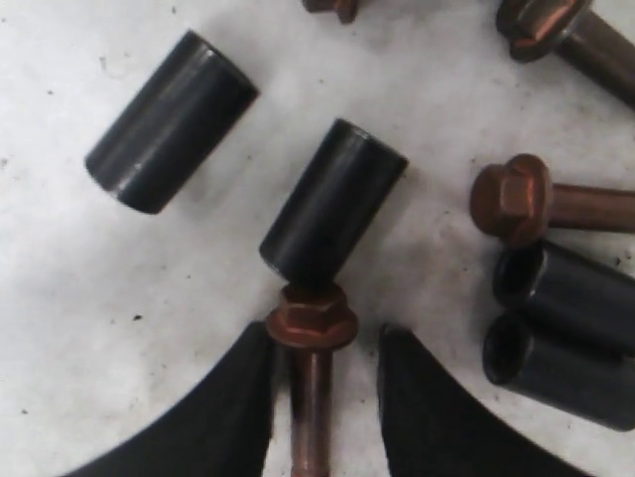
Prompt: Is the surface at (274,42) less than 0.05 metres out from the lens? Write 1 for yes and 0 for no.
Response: 0

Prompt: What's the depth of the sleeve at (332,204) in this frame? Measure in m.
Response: 0.096 metres.

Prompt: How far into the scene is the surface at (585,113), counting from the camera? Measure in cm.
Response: 10.9 centimetres.

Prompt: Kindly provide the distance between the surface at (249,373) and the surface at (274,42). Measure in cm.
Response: 6.6 centimetres.

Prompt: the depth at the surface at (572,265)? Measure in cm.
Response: 10.3 centimetres.

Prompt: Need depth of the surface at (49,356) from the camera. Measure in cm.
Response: 12.0 centimetres.

